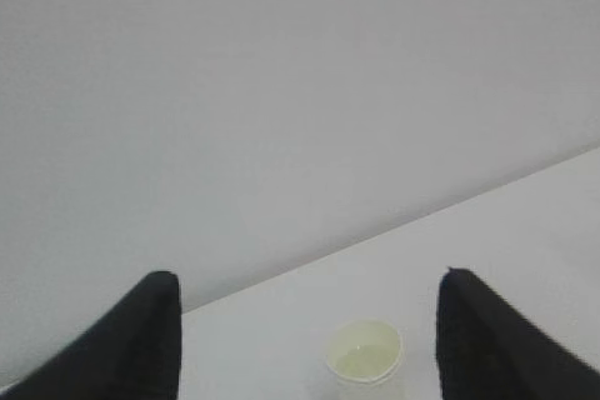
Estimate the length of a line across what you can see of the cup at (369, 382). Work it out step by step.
Actual span ≈ 5.1 cm
Edge pixels: (338, 385), (401, 380)
Span in pixels = √((401 - 338)² + (385 - 380)²) = 63 px
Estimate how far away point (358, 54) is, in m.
0.723
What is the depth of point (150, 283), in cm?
11.0
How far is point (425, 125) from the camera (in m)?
0.798
